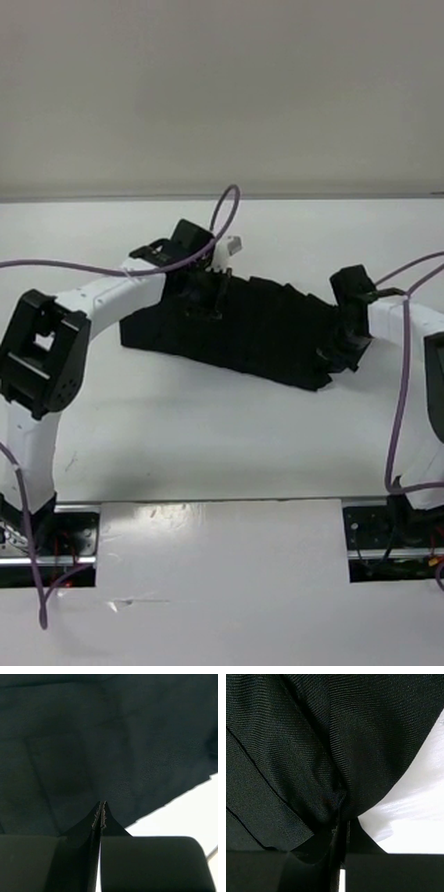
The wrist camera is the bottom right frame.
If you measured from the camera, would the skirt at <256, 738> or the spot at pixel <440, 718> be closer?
spot at pixel <440, 718>
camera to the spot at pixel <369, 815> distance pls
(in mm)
155
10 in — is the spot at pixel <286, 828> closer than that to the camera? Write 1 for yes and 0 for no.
1
